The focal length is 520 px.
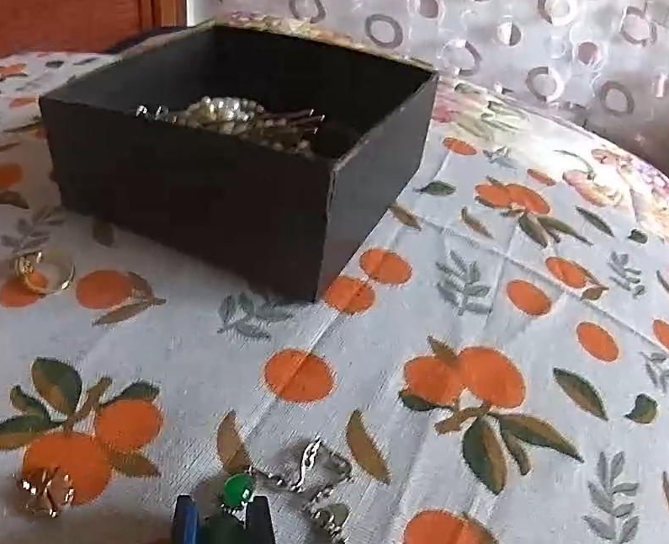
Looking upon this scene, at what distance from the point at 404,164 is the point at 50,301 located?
6.24 inches

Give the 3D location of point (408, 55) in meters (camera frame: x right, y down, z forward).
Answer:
(0.334, -0.892, 1.990)

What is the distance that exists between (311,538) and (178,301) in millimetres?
95

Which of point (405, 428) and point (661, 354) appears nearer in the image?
point (405, 428)

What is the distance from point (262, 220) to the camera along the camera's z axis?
0.167 metres

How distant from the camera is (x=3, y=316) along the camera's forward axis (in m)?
0.160

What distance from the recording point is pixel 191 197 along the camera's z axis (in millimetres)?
174

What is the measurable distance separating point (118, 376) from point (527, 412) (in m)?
0.135

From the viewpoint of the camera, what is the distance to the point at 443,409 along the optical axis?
158 mm

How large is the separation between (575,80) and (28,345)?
2097mm

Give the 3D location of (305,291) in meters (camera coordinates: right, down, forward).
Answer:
(-0.010, 0.007, 0.178)

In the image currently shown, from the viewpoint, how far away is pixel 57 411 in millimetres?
135

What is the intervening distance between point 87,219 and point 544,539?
0.211m

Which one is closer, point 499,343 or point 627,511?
point 627,511

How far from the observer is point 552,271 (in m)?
0.228

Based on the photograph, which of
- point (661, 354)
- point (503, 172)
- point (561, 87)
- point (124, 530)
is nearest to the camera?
point (124, 530)

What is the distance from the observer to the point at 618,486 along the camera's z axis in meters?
0.147

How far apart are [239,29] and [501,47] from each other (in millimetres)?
1885

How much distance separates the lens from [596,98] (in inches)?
69.97

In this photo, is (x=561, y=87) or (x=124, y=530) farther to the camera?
(x=561, y=87)

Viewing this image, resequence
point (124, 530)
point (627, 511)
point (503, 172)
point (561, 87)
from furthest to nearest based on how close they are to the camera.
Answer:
point (561, 87) > point (503, 172) > point (627, 511) > point (124, 530)

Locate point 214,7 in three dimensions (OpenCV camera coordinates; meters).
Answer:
(-0.465, -1.233, 2.111)

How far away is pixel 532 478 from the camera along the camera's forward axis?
14.4 cm
